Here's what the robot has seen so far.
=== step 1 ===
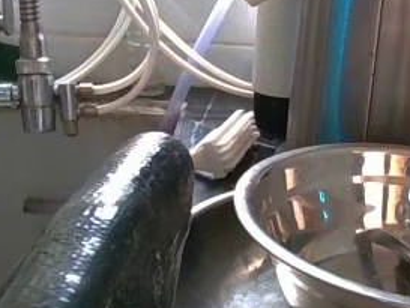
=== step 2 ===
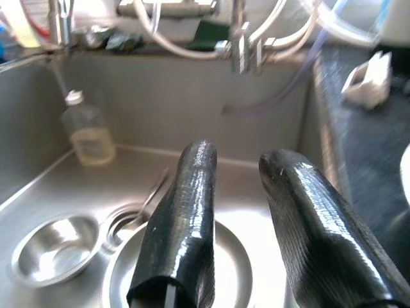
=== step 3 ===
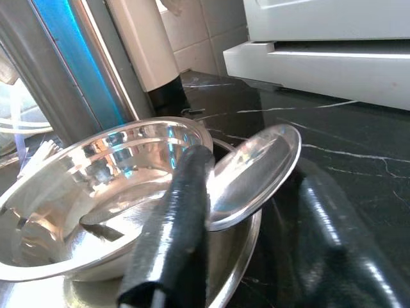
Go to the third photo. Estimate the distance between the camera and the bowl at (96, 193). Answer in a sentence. The bowl at (96, 193) appears at a camera distance of 8.1 inches.
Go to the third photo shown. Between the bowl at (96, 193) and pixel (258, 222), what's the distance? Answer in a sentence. The distance from the bowl at (96, 193) to pixel (258, 222) is 5.3 inches.
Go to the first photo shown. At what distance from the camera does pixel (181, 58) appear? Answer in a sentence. Pixel (181, 58) has a depth from the camera of 21.5 inches.
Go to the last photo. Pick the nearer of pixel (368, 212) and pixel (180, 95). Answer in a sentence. Of pixel (368, 212) and pixel (180, 95), nearest the camera position is pixel (368, 212).
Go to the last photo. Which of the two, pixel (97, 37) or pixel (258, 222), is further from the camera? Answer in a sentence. Looking at pixel (97, 37) and pixel (258, 222), the one further back is pixel (97, 37).
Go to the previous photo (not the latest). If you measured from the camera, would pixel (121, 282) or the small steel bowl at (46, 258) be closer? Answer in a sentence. Between pixel (121, 282) and the small steel bowl at (46, 258), the one that comes first in depth is pixel (121, 282).
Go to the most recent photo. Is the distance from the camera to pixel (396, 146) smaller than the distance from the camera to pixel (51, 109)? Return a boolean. true
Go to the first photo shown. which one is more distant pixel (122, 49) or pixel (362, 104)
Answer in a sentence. Given pixel (122, 49) and pixel (362, 104), the farther one from the lens is pixel (122, 49).
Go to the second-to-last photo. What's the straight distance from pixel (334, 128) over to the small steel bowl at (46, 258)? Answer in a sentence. Measured point to point, pixel (334, 128) and the small steel bowl at (46, 258) are 17.6 inches apart.
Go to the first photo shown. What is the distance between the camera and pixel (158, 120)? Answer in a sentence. The distance between the camera and pixel (158, 120) comes out to 22.1 inches.
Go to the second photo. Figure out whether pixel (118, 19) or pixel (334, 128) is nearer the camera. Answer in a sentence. Between pixel (334, 128) and pixel (118, 19), the one closer to the camera is pixel (334, 128).
